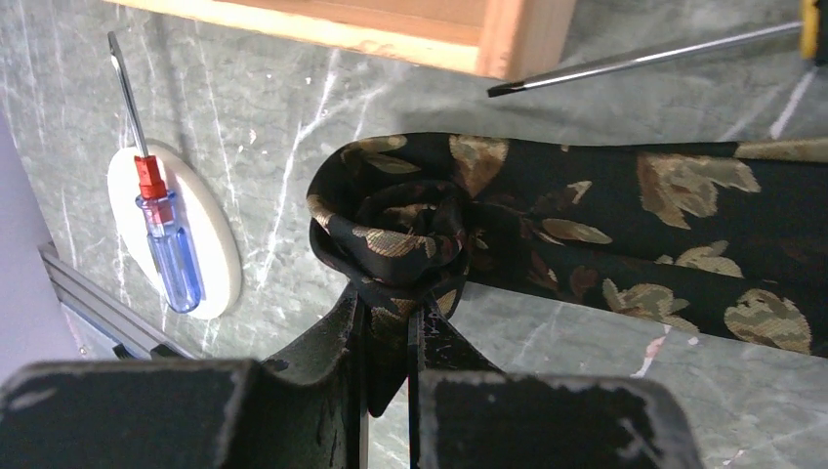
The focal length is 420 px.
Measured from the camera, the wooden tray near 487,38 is 8.4 cm away.
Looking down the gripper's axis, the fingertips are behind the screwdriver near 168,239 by 7.2 cm.
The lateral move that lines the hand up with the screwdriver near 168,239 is 13.8 cm to the left.
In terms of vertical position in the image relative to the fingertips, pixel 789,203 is further up.
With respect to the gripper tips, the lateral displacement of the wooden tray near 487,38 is 2.1 cm to the right.
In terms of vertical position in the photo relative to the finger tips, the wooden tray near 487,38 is further up.
